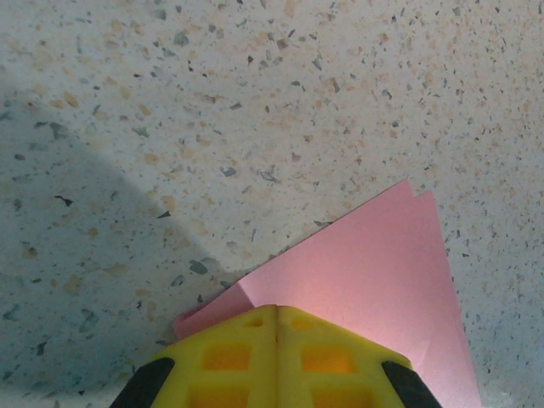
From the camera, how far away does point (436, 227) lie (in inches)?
4.96

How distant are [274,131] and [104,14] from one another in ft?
0.163

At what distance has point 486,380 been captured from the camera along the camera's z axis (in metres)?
0.142

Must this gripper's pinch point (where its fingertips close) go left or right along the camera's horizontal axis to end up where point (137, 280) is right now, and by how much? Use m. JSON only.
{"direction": "left", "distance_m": 0.034}

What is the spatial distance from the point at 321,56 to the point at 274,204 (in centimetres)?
4.8

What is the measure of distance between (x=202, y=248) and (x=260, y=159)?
2.9cm

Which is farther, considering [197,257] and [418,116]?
[418,116]

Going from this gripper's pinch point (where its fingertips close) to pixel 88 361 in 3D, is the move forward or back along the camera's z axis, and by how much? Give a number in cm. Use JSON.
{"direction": "back", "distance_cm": 1.8}

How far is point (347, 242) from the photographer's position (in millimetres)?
107

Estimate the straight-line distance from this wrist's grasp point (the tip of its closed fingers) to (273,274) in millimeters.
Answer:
14

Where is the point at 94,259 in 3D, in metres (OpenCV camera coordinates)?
(-0.041, 0.013, 0.075)

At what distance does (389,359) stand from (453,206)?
8.8 centimetres

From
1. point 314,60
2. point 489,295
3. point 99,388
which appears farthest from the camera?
point 489,295

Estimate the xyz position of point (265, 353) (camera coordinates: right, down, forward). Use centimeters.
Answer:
(-0.1, 3.0, 6.6)

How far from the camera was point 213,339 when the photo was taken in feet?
0.236

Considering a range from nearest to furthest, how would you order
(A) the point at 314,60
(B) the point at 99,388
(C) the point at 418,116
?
1. (B) the point at 99,388
2. (A) the point at 314,60
3. (C) the point at 418,116

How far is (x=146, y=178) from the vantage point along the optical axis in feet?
0.263

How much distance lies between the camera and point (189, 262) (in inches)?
3.34

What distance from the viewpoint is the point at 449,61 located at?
12.8 centimetres

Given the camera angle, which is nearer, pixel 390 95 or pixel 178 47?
pixel 178 47

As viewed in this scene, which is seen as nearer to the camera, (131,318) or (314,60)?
(131,318)

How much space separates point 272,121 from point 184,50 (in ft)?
0.096

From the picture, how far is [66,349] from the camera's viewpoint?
7.3cm

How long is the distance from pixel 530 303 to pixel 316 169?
13.6cm

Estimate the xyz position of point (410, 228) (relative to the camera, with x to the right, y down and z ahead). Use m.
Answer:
(0.050, 0.009, 0.120)

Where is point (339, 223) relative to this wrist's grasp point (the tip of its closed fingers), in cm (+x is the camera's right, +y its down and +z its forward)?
(2.0, -2.8, 1.2)

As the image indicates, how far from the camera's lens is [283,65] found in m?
0.096
